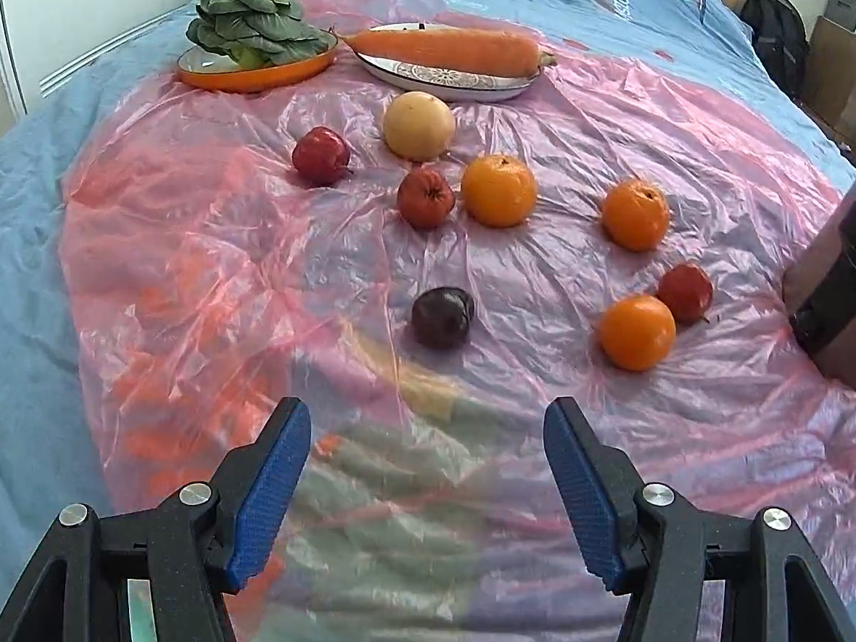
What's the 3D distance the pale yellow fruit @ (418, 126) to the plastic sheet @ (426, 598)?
26.9 cm
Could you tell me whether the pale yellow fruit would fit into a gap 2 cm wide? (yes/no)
no
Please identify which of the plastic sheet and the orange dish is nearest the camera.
the plastic sheet
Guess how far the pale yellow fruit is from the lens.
28.7 cm
